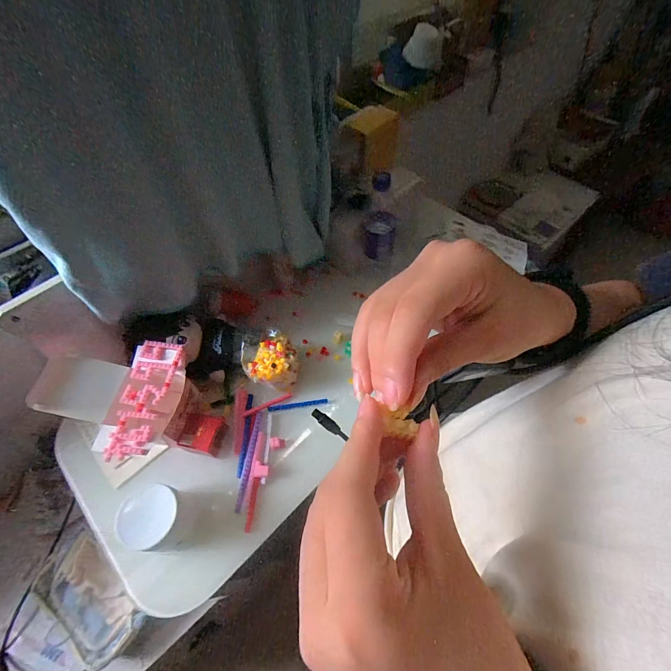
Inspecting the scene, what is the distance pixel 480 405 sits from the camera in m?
0.270

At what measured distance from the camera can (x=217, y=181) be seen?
50.8 cm

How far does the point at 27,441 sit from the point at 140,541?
1.315 ft

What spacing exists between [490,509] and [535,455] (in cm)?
6.6

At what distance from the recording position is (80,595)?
21.92 inches

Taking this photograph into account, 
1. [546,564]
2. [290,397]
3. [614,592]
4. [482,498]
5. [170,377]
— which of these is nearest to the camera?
[614,592]

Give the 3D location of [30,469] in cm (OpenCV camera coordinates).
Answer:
(-57.3, 25.2, 64.0)

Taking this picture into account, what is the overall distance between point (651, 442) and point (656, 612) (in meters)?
0.065

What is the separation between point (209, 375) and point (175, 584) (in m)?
0.292

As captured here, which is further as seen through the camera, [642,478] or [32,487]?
[32,487]

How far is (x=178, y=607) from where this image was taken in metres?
0.446

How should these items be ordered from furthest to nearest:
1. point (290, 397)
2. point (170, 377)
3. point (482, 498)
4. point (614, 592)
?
point (290, 397)
point (170, 377)
point (482, 498)
point (614, 592)

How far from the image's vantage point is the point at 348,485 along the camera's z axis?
0.128 m

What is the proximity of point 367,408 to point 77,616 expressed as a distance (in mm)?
716

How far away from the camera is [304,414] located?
0.580 m

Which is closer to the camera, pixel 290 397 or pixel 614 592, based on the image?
pixel 614 592

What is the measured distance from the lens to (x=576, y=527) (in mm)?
160

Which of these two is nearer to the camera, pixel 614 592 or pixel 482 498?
pixel 614 592

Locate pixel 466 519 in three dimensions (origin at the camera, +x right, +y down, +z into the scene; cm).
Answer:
(9.9, 13.9, 25.8)

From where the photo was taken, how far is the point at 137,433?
1.534 ft

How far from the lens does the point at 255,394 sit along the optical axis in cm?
58.7

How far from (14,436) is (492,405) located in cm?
81.2

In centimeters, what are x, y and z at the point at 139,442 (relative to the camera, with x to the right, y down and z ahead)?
(-26.7, 14.6, 46.3)
